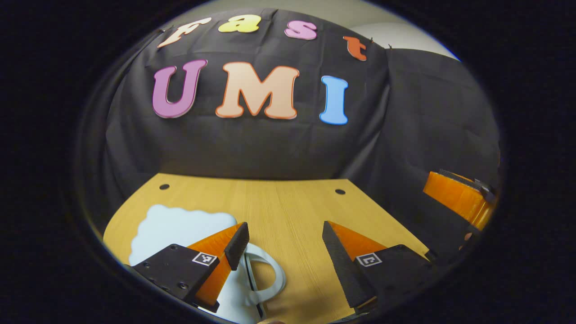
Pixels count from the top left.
nearer the camera, the spot at pixel x=363, y=77 or the spot at pixel x=230, y=231: the spot at pixel x=230, y=231
range to the spot at pixel x=385, y=105: 68.1 centimeters
camera depth of the spot at pixel x=284, y=119: 61.4 centimeters
the spot at pixel x=298, y=194 observed depth: 61.4 centimeters
the spot at pixel x=365, y=106 observed depth: 68.3 centimeters
the spot at pixel x=231, y=123 z-depth: 56.6 centimeters
the spot at pixel x=284, y=119 → the spot at pixel x=230, y=231 length: 58.3 centimeters
